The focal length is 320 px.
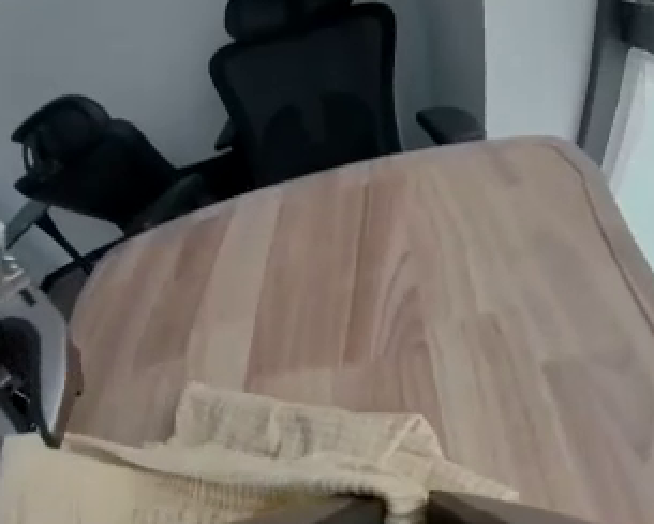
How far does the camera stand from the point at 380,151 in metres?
0.907

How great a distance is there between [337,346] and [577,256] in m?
0.232

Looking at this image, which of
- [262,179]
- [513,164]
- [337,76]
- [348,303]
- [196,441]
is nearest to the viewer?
[196,441]

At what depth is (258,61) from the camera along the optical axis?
88.0 centimetres

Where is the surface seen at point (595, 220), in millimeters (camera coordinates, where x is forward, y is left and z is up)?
(263, -268, 56)

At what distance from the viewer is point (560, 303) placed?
212mm

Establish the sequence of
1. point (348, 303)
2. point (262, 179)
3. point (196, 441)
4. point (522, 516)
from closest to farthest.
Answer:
1. point (522, 516)
2. point (196, 441)
3. point (348, 303)
4. point (262, 179)

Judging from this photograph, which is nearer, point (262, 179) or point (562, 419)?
point (562, 419)

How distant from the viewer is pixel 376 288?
0.287 meters

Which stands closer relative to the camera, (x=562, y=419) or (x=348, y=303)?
(x=562, y=419)

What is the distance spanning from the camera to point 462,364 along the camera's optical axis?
207 millimetres

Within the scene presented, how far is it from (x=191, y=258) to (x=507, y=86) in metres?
0.700

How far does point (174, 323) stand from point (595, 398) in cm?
39.8

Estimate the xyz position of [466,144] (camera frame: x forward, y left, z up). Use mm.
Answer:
(436, -192, 176)

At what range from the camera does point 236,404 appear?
220 mm

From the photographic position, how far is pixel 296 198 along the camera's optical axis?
1.487 ft

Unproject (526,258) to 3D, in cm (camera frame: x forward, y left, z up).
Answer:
(25.7, -17.7, 0.9)

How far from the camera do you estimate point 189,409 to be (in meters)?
0.232

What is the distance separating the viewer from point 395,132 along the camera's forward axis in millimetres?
881

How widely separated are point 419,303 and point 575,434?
157 millimetres

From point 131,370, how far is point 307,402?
21.9 cm

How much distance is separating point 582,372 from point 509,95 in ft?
2.239

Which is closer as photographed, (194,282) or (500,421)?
(500,421)
